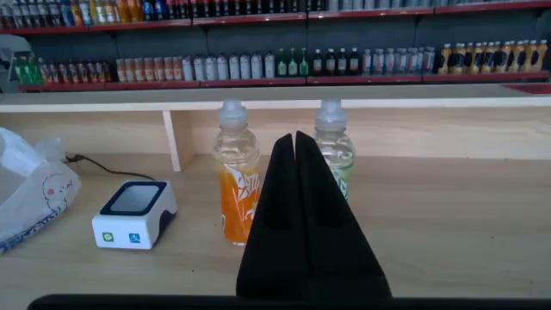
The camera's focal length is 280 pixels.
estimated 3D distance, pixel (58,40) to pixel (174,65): 105 cm
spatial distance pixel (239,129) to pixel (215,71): 180 cm
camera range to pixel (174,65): 206 cm
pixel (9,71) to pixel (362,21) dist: 267 cm
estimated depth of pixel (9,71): 215 cm
